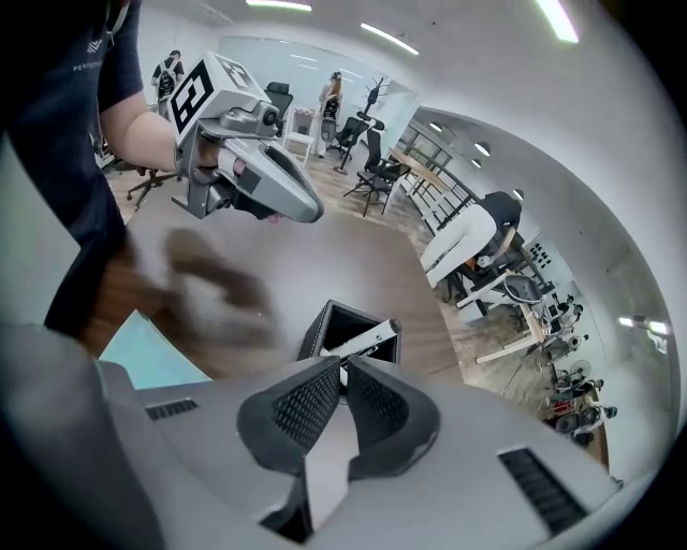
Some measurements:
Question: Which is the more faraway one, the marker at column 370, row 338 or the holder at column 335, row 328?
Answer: The holder.

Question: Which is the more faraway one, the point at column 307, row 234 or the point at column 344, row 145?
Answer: The point at column 344, row 145.

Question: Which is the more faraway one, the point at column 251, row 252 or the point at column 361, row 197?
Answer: The point at column 361, row 197.

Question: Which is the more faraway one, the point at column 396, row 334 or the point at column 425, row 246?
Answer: The point at column 425, row 246.

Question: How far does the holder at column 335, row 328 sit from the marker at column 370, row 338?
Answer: 4.5cm.

